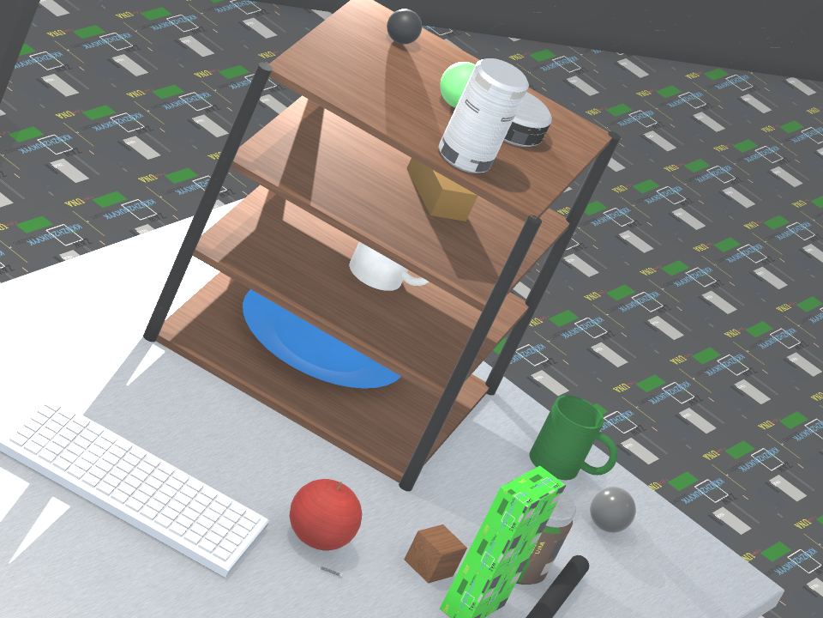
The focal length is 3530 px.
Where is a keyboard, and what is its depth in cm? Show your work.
Location: (134, 485)
Opposite edges: (19, 420), (248, 549)
Apparent span = sqrt((248 - 19)**2 + (549 - 420)**2) = 263 px
Real span ~ 30.1 cm
Distance = focal length * real span / apparent span = 3530 * 30.1 / 263 = 404.0 cm
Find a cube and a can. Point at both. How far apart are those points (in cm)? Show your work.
Cube: pixel (435, 554), depth ~ 409.7 cm
Can: pixel (483, 115), depth ~ 405.5 cm
Gap across the image ~ 50.8 cm
Depth gap = 409.7 - 405.5 = 4.2 cm
Straight-line distance = sqrt(gap across the image**2 + depth gap**2) = sqrt(50.8**2 + 4.2**2) = 51.0 cm
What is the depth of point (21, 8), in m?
5.409
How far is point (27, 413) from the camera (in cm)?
405.5
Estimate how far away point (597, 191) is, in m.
7.009
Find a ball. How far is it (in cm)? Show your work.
Location: (404, 27)
Opposite edges: (391, 14), (416, 38)
Apparent span = sqrt((416 - 391)**2 + (38 - 14)**2) = 35 px
Real span ~ 4.2 cm
Distance = focal length * real span / apparent span = 3530 * 4.2 / 35 = 423.6 cm
